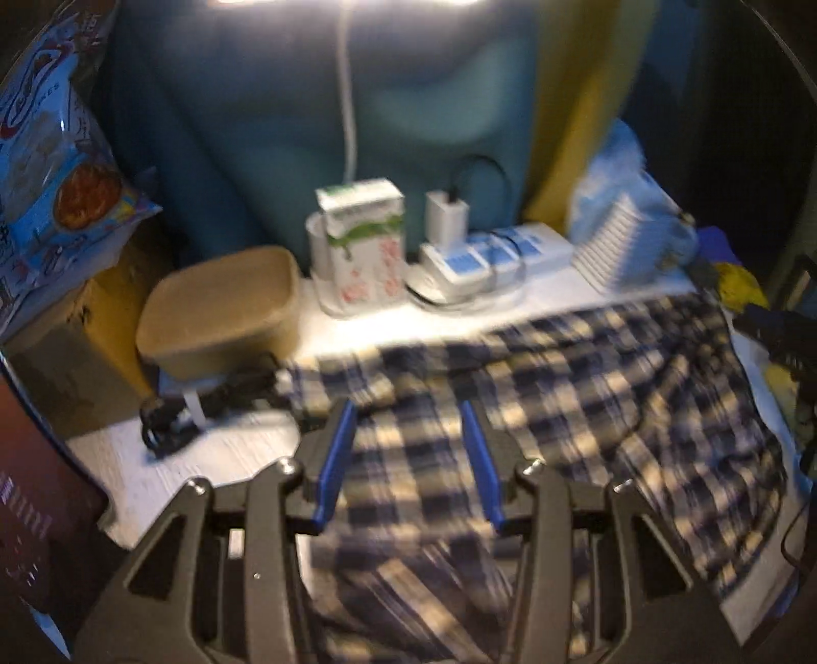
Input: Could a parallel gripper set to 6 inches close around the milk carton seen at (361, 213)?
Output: Yep
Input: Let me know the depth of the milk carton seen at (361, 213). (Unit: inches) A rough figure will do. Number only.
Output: 9
